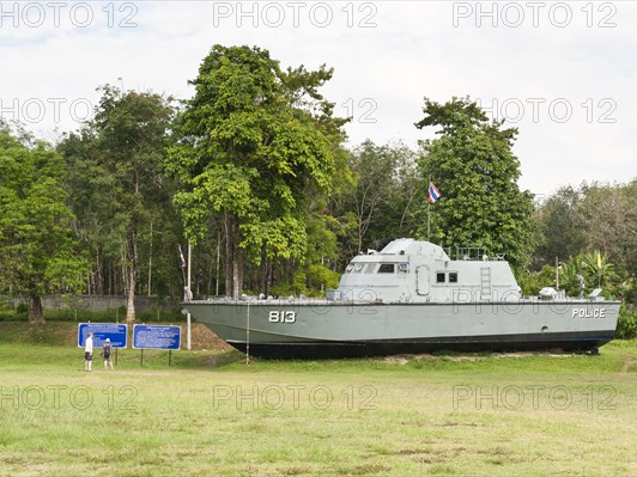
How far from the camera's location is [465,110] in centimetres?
5318

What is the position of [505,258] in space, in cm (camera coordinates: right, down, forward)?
(1110, 121, 4853)

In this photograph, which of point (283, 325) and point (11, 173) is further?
point (11, 173)

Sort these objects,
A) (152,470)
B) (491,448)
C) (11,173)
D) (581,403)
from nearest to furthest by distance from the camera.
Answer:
(152,470)
(491,448)
(581,403)
(11,173)

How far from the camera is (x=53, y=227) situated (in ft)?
147

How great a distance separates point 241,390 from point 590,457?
1102 centimetres

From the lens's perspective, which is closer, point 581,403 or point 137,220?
point 581,403

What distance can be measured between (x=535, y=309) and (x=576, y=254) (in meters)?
40.8

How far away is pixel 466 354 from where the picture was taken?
115ft

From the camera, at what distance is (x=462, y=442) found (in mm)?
13802

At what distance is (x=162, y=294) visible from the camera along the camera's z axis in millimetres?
53435

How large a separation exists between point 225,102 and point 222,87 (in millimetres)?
705

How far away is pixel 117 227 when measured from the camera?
148 feet

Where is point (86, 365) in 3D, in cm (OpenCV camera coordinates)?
(-806, 441, 2870)

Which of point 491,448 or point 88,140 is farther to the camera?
point 88,140

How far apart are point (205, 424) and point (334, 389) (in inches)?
339

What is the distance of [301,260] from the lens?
4167cm

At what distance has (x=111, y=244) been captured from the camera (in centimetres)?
4470

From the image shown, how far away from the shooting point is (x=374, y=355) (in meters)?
33.6

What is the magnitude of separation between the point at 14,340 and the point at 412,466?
37.5 metres

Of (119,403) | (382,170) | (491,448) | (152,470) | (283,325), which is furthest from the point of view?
(382,170)

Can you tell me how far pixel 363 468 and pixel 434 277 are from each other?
75.8 feet

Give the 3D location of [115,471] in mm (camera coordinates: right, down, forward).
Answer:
(-2722, 3132, 11064)
